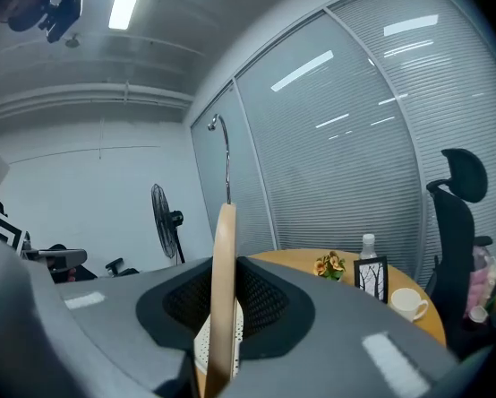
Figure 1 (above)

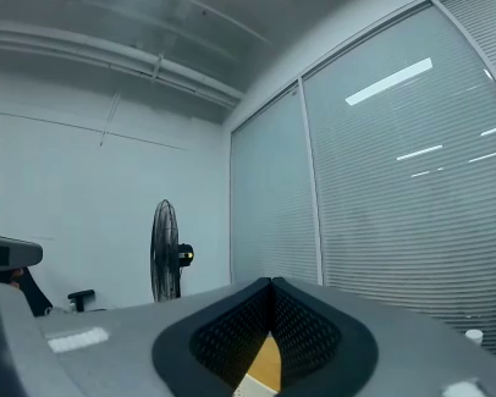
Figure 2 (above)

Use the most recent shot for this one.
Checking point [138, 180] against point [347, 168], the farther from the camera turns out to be point [138, 180].
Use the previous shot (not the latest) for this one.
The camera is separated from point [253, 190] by 4.0 feet.
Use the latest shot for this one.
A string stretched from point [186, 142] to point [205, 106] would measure 2.0 feet.
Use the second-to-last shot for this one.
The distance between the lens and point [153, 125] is 5.3 feet.
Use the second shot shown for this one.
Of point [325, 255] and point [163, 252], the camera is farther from point [163, 252].
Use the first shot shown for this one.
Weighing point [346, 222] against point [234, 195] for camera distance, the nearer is point [346, 222].
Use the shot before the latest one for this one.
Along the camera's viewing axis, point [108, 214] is 3.8 feet out.
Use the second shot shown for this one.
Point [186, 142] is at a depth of 6.6 feet.
